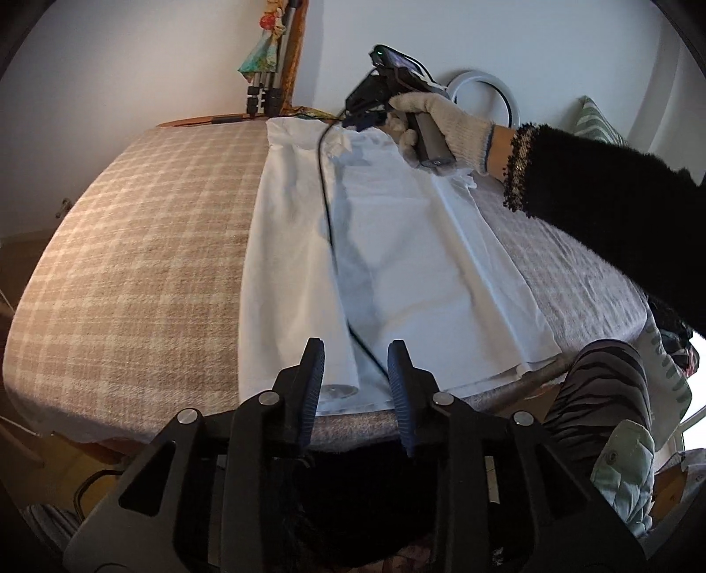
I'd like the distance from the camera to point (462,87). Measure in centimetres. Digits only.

54.3

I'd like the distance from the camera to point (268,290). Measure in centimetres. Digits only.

21.6

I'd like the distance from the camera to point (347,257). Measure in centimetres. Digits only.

26.1

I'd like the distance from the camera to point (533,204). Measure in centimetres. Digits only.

21.4

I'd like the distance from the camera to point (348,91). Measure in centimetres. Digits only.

54.1

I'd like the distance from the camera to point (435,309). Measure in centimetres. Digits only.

24.4

